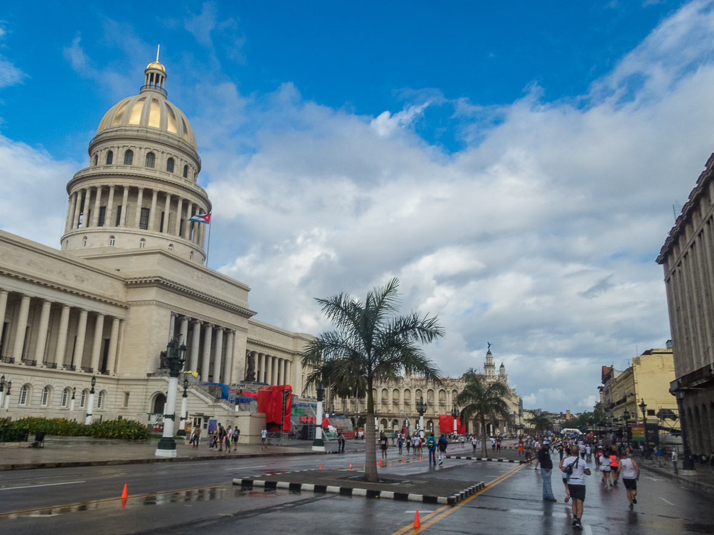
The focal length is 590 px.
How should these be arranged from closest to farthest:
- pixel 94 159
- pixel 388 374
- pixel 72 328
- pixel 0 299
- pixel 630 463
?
pixel 630 463 < pixel 388 374 < pixel 0 299 < pixel 72 328 < pixel 94 159

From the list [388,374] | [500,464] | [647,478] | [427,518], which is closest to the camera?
[427,518]

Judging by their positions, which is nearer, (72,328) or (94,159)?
(72,328)

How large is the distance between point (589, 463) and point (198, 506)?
40.2m

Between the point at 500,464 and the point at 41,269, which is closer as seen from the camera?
the point at 500,464

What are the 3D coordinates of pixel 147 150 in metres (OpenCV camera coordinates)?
(-27.49, -15.37, 76.81)

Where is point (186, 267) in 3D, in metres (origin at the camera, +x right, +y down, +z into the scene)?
(-18.23, -0.03, 62.60)

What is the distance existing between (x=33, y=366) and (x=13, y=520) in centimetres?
4313

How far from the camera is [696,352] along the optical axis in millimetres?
42681

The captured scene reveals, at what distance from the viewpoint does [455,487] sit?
16935 mm

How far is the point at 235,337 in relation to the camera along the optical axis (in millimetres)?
70430

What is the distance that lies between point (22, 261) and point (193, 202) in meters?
32.6

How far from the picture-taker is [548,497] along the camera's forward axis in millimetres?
16541

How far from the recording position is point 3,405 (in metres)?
42.9

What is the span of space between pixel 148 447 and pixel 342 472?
58.1ft

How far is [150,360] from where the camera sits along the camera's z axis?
5575 centimetres

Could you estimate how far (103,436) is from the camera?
35.8 m

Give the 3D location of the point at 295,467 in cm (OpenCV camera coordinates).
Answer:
(-260, 847, 2475)

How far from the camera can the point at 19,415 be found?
44.5 meters

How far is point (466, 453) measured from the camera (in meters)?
48.8

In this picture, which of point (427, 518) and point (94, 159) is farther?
point (94, 159)

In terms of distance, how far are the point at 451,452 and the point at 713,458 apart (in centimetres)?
2563

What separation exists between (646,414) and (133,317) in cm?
6386
